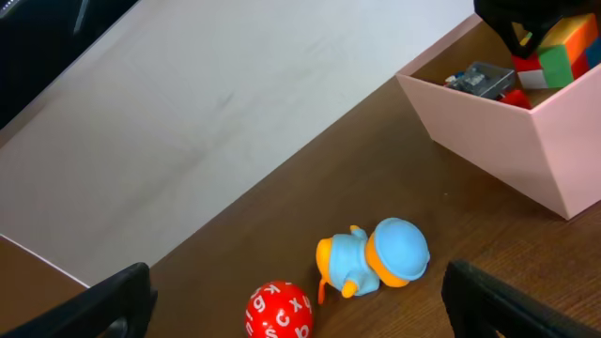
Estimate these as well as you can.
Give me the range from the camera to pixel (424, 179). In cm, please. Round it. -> 35cm
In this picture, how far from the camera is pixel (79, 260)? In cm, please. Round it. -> 66cm
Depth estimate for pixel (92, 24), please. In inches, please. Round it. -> 20in
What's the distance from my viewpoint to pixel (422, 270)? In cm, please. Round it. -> 25cm
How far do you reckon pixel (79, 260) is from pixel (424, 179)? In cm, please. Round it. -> 72cm
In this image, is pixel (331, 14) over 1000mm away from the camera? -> Nope
